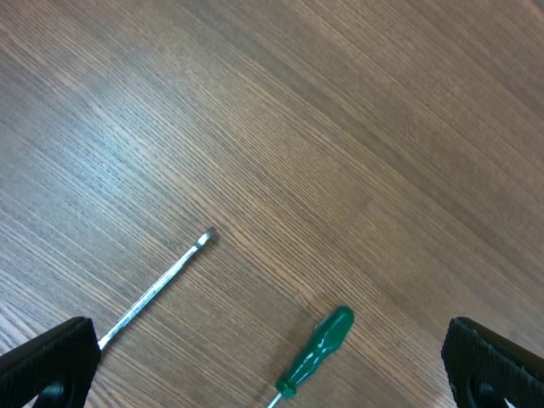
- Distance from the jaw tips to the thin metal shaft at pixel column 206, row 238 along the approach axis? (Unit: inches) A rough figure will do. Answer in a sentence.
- The gripper's remaining advance to be level with the thin metal shaft at pixel column 206, row 238 is 6 in.
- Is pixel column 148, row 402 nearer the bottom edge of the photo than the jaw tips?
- Yes.
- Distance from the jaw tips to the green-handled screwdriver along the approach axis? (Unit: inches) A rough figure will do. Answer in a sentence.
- The gripper's remaining advance to be level with the green-handled screwdriver is 5 in.
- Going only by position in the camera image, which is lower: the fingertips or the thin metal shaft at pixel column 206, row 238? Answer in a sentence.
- In the camera image, the fingertips appear lower than the thin metal shaft at pixel column 206, row 238.
